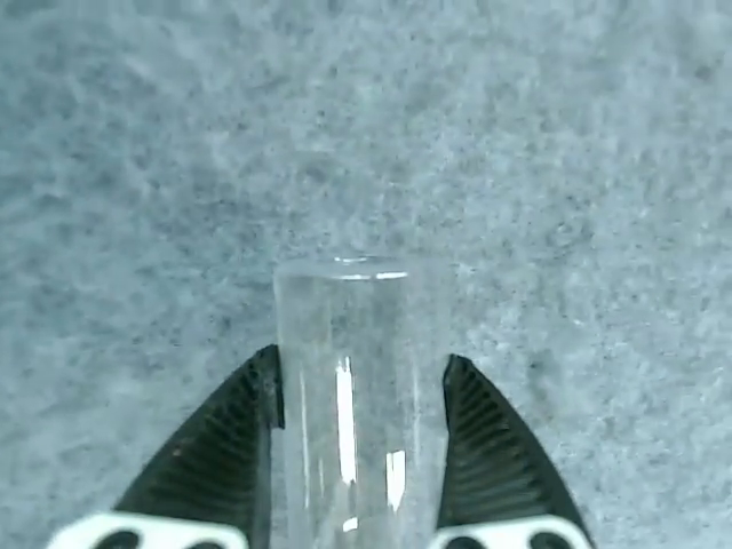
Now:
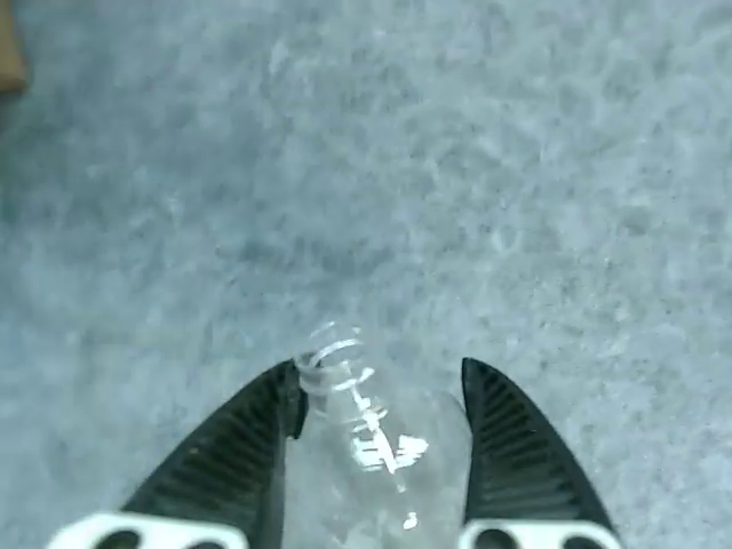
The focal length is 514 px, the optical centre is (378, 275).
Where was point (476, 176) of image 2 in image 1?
[132, 100]
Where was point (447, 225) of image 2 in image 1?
[98, 154]
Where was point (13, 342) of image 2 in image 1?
out of view
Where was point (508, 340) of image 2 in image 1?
[180, 294]
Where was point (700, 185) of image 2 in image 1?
[384, 135]
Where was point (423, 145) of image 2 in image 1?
[67, 58]
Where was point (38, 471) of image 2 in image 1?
out of view
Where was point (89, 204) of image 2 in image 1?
out of view
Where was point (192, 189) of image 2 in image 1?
out of view
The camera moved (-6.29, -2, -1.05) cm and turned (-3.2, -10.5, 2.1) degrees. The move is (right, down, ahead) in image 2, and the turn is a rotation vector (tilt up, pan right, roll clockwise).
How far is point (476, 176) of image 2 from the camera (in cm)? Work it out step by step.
In image 1: (132, 100)
Lens distortion: small
Corrected for the turn = (132, 100) rotated by (3.2, 10.5, -2.1) degrees = (230, 88)
Shift in x = 230 - 476 = -246 px
Pixels from centre = 230 - 378 = -148 px
Depth = (focal length * move right - pixels from centre * move ahead) / shift = (514 * (-6.29) - (-148) * (-1.05)) / (-246) = (-3233.06 - 155.4) / (-246) = -3388.46 / (-246) = 13.8 cm
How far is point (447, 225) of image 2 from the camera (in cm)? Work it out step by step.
In image 1: (98, 154)
Lens distortion: small
Corrected for the turn = (98, 154) rotated by (3.2, 10.5, -2.1) degrees = (203, 142)
Shift in x = 203 - 447 = -244 px
Pixels from centre = 203 - 378 = -175 px
Depth = (focal length * move right - pixels from centre * move ahead) / shift = (514 * (-6.29) - (-175) * (-1.05)) / (-244) = (-3233.06 - 183.75) / (-244) = -3416.81 / (-244) = 14.0 cm
